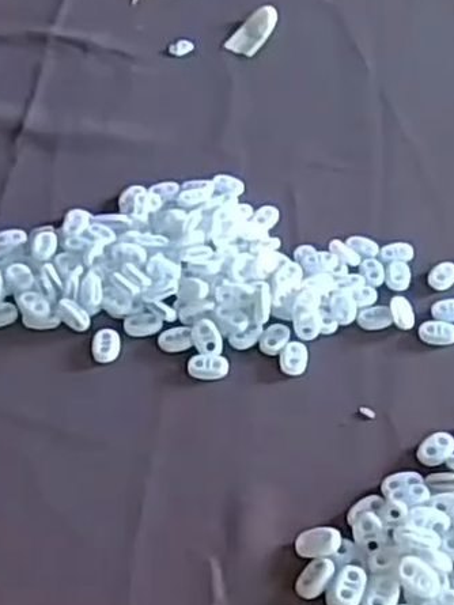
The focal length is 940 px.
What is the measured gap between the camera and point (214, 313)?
1.822 ft

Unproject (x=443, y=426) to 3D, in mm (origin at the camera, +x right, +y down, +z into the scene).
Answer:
(118, 68, 504)

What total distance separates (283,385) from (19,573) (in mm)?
176

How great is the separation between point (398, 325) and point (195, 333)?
0.122 m

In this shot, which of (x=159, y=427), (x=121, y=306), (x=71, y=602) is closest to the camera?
(x=71, y=602)

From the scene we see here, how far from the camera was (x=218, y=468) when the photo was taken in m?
0.492

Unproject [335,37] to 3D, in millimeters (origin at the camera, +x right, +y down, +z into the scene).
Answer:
(90, -219, 791)

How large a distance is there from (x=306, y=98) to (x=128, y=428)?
13.13 inches

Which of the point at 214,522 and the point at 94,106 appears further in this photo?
the point at 94,106

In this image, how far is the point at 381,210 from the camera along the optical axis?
2.098 ft

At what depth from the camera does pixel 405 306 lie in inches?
22.24

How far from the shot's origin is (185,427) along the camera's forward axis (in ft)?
1.677

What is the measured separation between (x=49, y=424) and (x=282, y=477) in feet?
0.428

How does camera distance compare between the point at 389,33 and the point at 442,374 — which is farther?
the point at 389,33

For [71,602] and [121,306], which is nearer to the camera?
[71,602]

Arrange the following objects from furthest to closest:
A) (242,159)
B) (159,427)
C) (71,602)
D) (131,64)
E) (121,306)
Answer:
(131,64) > (242,159) > (121,306) > (159,427) > (71,602)

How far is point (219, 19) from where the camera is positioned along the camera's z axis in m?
0.809

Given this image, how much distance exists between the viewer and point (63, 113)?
28.11 inches

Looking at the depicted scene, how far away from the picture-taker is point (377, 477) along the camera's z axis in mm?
483

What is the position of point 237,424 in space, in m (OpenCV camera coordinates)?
(0.006, 0.067, 0.511)

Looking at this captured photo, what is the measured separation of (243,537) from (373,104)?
0.390m

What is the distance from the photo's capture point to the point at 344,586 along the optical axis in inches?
16.94

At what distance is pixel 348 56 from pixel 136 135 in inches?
7.71
